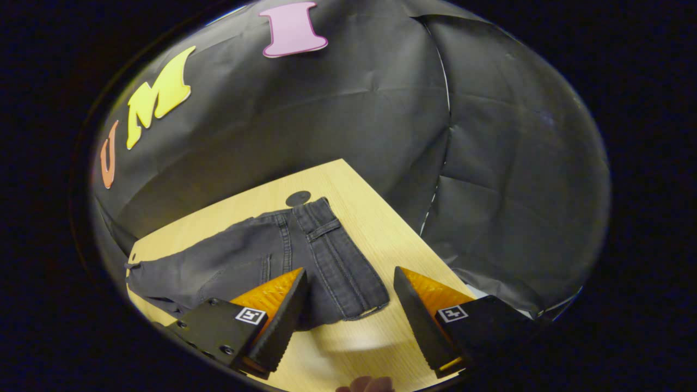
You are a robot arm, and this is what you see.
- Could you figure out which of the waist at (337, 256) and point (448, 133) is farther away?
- Point (448, 133).
